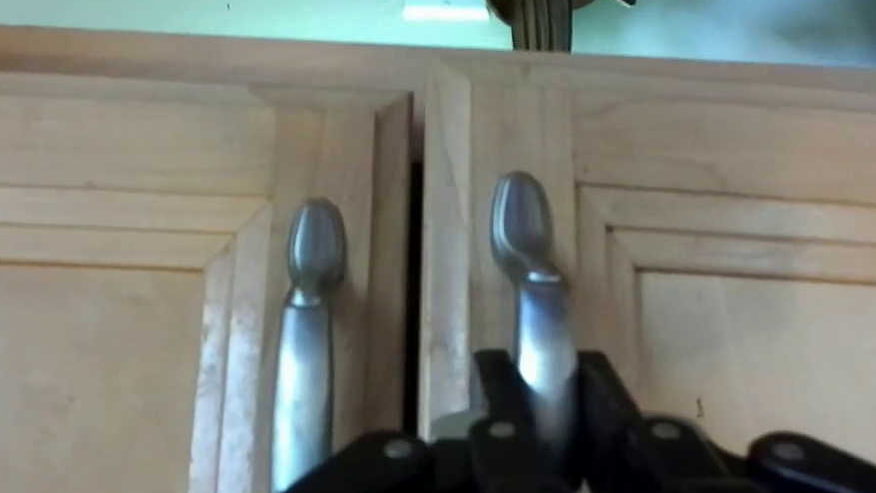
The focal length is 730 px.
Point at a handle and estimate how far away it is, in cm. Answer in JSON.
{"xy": [316, 235], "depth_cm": 19.8}
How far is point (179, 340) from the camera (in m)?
0.204
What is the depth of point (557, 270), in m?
0.174
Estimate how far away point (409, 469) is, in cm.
11.6
